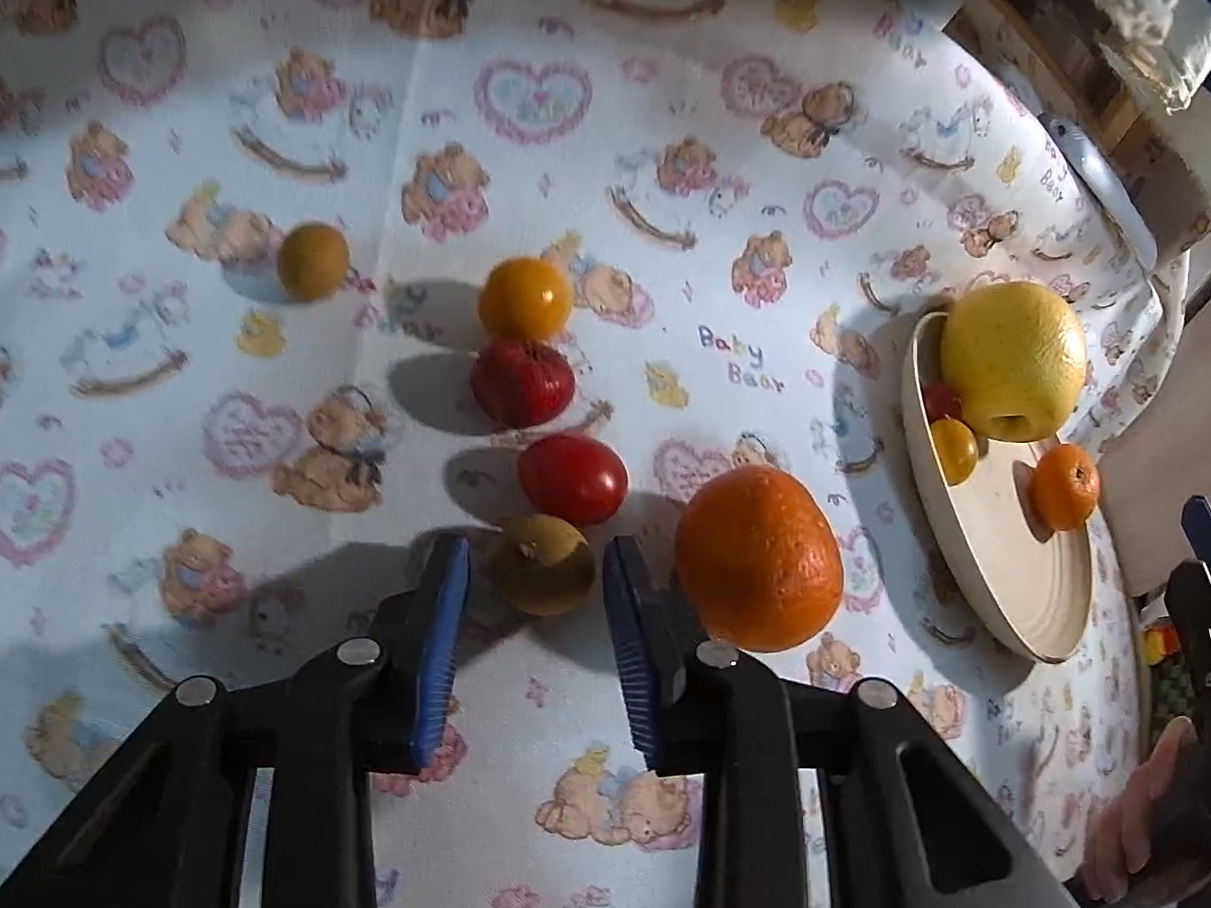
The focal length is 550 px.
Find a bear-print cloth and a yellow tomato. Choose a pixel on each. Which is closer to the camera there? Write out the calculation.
Bear-print cloth: at (120, 471), depth ~ 11.8 cm
Yellow tomato: at (525, 302), depth ~ 15.6 cm
Depths: 11.8 < 15.6
Closer: bear-print cloth
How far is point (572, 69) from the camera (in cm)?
14.5
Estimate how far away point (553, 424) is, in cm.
16.3
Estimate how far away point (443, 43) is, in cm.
13.4
